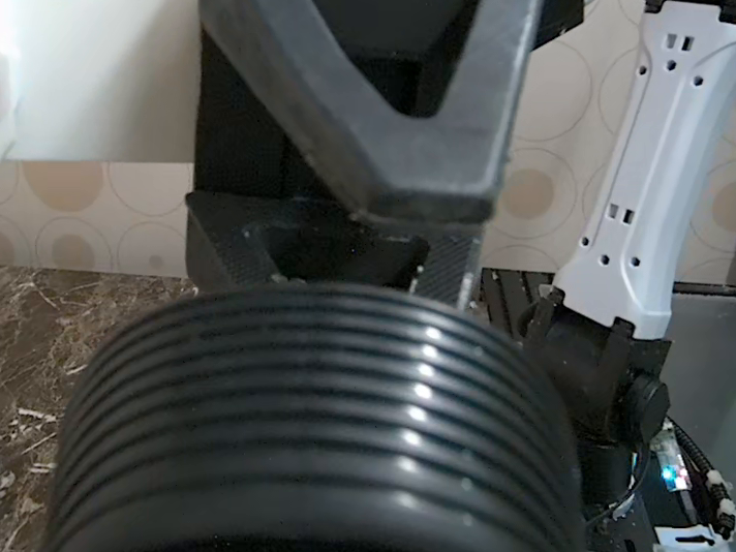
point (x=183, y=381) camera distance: 7 cm
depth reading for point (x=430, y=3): 13 cm
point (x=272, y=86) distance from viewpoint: 10 cm
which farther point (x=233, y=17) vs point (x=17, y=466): Point (x=17, y=466)
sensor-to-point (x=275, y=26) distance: 10 cm
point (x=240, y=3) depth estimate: 11 cm
